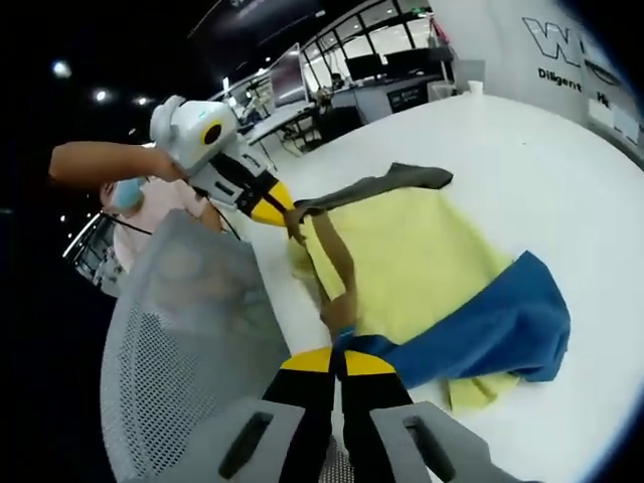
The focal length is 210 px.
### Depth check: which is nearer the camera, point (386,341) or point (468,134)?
point (386,341)

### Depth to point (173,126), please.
13.1 centimeters

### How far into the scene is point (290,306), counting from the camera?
24.1 centimeters

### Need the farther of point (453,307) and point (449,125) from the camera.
point (449,125)

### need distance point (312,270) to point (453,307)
16.5 centimeters

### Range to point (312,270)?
25.8 centimeters

